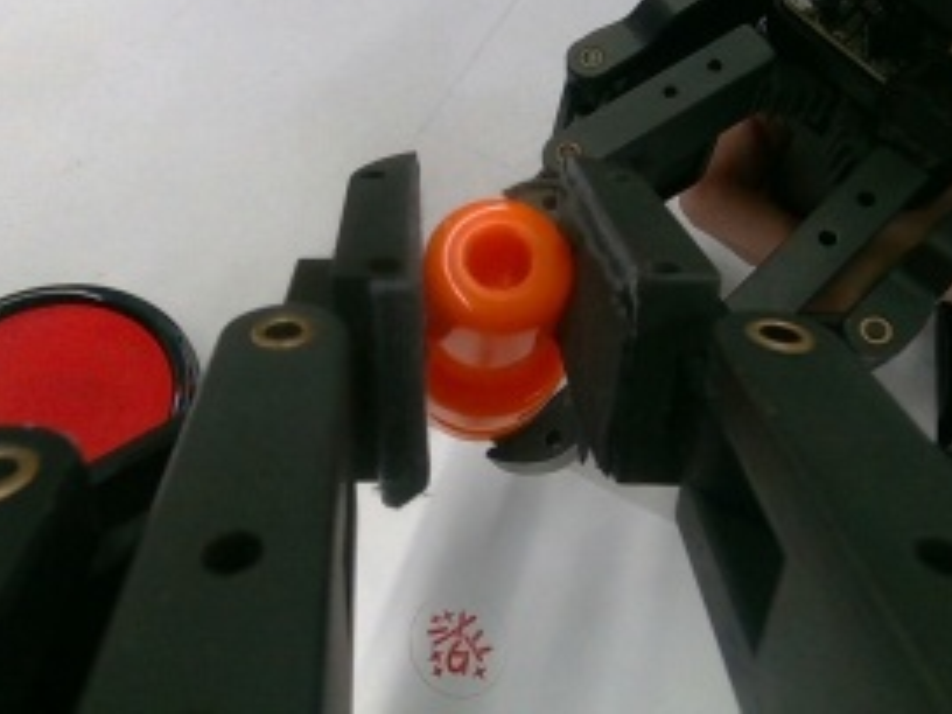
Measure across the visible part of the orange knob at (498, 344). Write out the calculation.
True size ≈ 3.3 cm
Edge pixels: (498, 201), (498, 435)
Apparent size = 435 - 201 = 234 px
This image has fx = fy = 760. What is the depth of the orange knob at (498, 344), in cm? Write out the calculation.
Distance from the camera = focal length · true size / apparent size = 760 · 3.3 / 234 = 10.7 cm
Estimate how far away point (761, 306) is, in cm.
13.0
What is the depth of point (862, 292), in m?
0.131
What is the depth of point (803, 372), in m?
0.069
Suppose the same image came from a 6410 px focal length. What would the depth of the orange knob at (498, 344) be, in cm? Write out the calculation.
Distance from the camera = focal length · true size / apparent size = 6410 · 3.3 / 234 = 90.4 cm
